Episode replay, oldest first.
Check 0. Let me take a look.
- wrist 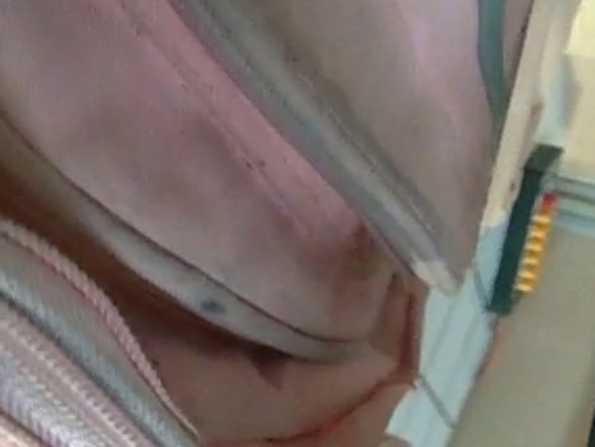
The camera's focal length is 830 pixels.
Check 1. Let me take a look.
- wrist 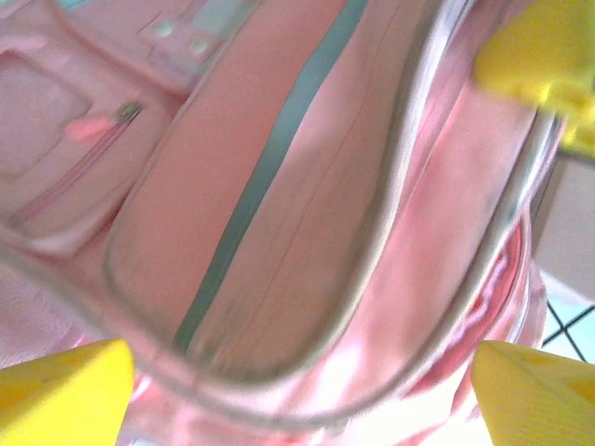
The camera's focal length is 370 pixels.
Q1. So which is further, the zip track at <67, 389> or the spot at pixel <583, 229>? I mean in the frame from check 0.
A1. The spot at pixel <583, 229>, I'd say.

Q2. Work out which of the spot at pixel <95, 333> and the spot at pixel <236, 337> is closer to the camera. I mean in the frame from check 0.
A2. Pretty sure it's the spot at pixel <95, 333>.

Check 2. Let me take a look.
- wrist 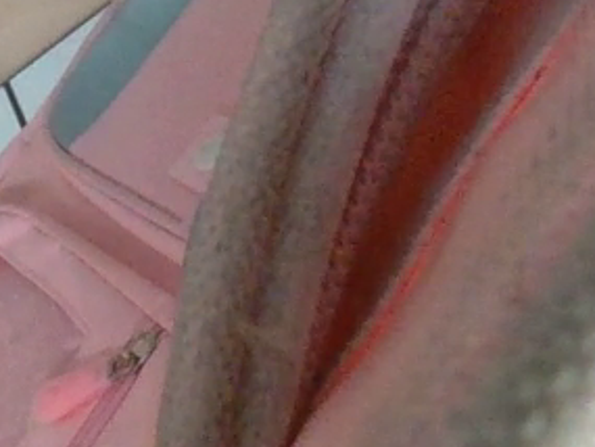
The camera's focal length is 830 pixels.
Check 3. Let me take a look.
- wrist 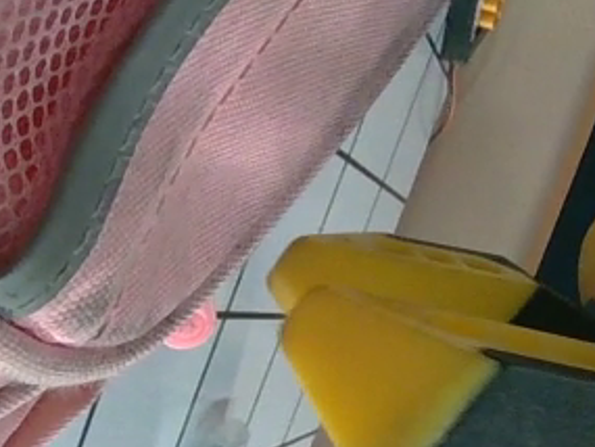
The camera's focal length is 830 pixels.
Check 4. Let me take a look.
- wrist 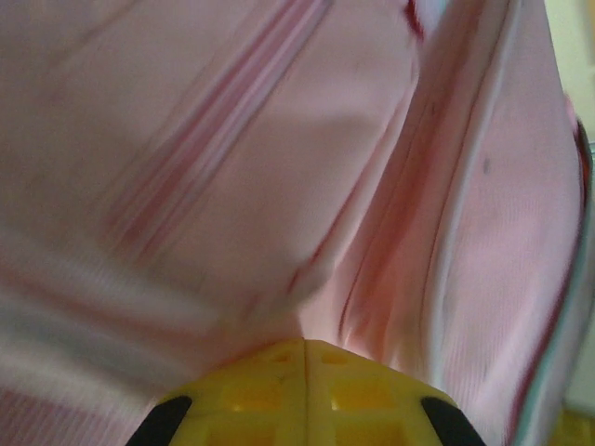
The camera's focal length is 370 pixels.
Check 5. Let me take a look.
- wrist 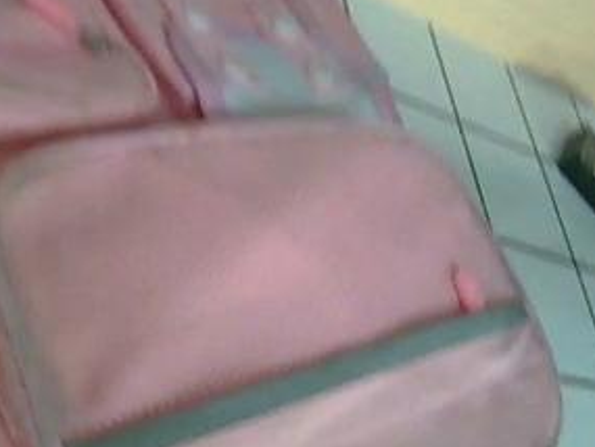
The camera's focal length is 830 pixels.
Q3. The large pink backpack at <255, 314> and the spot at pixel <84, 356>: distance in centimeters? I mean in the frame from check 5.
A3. Estimated: 5.6 centimetres.

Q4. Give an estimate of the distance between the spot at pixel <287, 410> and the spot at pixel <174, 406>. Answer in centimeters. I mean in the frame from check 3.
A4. The distance is about 19.8 centimetres.

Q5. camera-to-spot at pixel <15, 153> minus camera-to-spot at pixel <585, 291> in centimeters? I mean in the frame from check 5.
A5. -40.4 centimetres.

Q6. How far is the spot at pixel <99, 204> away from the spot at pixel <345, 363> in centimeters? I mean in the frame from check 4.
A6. 6.4 centimetres

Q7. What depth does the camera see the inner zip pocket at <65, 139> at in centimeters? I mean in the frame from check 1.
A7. Close to 23.8 centimetres.

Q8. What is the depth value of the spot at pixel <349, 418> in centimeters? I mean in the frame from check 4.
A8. Maybe 5.9 centimetres.

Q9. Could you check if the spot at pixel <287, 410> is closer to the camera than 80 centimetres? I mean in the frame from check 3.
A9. Yep

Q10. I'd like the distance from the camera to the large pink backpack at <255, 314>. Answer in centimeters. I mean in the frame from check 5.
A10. Its depth is about 24.4 centimetres.

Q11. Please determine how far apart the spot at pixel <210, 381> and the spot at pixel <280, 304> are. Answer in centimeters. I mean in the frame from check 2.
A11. Close to 0.8 centimetres.

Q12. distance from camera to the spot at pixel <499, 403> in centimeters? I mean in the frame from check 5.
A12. It's roughly 29.8 centimetres from the lens.

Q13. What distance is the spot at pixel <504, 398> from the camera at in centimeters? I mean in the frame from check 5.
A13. The camera is 30.1 centimetres from the spot at pixel <504, 398>.

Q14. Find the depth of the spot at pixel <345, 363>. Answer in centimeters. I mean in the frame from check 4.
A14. Approximately 7.8 centimetres.

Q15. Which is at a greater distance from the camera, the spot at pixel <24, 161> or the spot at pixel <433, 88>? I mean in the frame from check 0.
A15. The spot at pixel <433, 88> is further.

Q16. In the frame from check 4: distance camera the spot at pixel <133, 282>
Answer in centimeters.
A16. It's roughly 8.4 centimetres from the lens.

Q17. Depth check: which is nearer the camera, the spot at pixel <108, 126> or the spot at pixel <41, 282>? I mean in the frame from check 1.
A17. It looks like the spot at pixel <41, 282> is nearer.

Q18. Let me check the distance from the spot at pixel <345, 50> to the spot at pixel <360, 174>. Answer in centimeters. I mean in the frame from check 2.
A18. Approximately 1.0 centimetres.

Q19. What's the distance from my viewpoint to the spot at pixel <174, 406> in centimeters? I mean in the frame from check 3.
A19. Somewhere near 38.4 centimetres.

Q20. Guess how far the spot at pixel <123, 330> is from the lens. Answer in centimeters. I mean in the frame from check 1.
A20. The spot at pixel <123, 330> sits about 19.1 centimetres away.

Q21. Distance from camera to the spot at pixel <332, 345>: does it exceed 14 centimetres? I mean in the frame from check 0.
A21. Yep

